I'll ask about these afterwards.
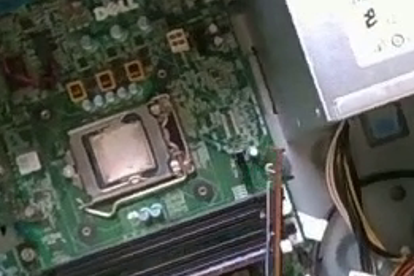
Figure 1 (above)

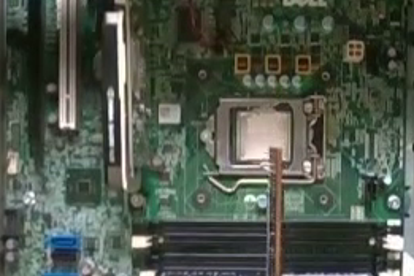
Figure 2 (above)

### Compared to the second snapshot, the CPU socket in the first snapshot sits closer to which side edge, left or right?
left

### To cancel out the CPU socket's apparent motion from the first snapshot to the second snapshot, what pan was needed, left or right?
right

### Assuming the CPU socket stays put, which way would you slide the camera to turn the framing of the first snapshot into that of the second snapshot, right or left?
left

